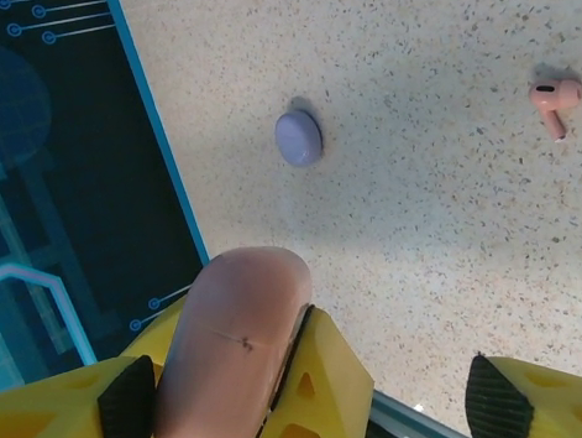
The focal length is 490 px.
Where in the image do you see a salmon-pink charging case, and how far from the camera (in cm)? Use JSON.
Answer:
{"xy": [229, 349], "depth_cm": 8.5}

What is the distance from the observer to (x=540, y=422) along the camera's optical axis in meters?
0.065

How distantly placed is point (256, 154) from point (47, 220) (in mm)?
379

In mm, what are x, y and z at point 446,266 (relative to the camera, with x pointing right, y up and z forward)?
(111, -34, 343)

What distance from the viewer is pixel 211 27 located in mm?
481

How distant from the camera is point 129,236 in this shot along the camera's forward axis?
2.516 ft

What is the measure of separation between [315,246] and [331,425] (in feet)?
1.198

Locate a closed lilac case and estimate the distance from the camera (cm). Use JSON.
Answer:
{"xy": [299, 136], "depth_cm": 39.6}

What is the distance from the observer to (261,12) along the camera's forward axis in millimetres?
405

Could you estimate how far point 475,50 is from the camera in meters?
0.260

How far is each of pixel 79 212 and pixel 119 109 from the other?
0.167 m

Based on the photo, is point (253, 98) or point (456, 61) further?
point (253, 98)

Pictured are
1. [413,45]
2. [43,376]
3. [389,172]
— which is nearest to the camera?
[413,45]

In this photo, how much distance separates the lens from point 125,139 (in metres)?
0.754

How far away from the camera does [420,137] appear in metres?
0.317

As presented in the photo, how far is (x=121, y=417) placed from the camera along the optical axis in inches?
3.19

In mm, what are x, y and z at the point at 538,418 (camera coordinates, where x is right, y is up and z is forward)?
(34, -27, 66)

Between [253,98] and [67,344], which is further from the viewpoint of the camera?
[67,344]

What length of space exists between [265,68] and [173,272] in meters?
0.469
